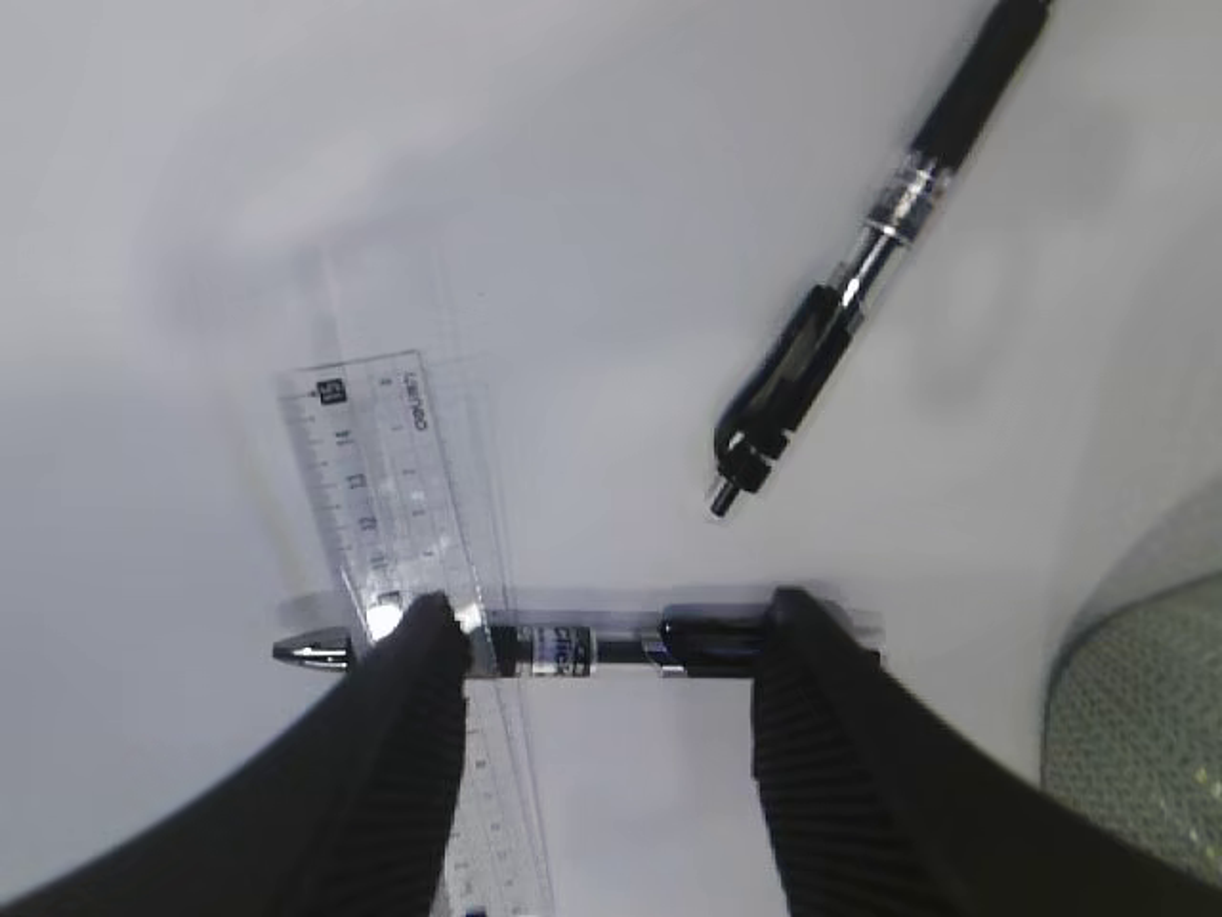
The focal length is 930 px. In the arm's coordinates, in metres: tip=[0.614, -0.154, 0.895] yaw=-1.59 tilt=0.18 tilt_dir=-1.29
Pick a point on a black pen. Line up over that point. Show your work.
Black pen: at (766, 411)
Spot straight below the gripper: (521, 378)
Error right in the image ≈ 0.055 m
Error up in the image ≈ -0.009 m
Image right, in the arm's axes = (cos(yaw), sin(yaw)) = (cos(-1.59), sin(-1.59)) = (-0.019, -1.000)
Image up, in the arm's axes = (-sin(yaw), cos(yaw)) = (1.000, -0.019)
Move = error right × image right + error up × image up = 0.055 × (-0.019, -1.000) + (-0.009) × (1.000, -0.019) = (-0.010, -0.055) m
Goal = tip + move = (0.614, -0.154) + (-0.010, -0.055) = (0.604, -0.209) m
Distance to move = √((-0.010)² + (-0.055)²) = 0.056 m
Lined up before moving (within 0.02 m)? 0.056 ≥ 0.02, so no
